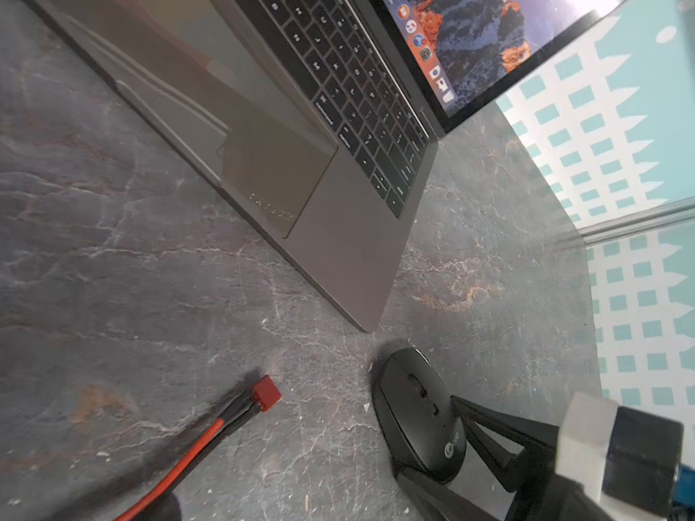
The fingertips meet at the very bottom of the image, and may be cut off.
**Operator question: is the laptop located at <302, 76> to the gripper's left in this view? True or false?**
true

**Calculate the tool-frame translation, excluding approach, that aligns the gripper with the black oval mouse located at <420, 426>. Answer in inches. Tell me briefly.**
You'd move 1.4 inches to the right and 3.8 inches down.

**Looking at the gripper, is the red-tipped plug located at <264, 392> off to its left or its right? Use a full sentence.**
To line up with the red-tipped plug located at <264, 392>, the gripper must shift left.

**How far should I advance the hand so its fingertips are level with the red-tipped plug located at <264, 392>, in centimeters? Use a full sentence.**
Moving straight along its axis, the tool tip reaches the level of the red-tipped plug located at <264, 392> after 8.4 centimeters.

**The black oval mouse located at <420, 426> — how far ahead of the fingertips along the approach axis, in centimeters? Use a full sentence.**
Only counting the approach direction, the black oval mouse located at <420, 426> is forward of the fingertip plane by 12.8 centimeters.

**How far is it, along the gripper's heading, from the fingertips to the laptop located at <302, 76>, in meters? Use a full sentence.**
The forward offset of the laptop located at <302, 76> from the gripper's fingertips along the gripper's pointing direction is 0.224 meters.

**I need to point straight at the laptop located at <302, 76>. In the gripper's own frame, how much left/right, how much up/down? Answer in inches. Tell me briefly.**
Move 1.7 inches to the left and 3.8 inches up.

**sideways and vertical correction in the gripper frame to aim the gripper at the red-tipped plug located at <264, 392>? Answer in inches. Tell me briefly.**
Move 1.9 inches to the left and 1.3 inches down.

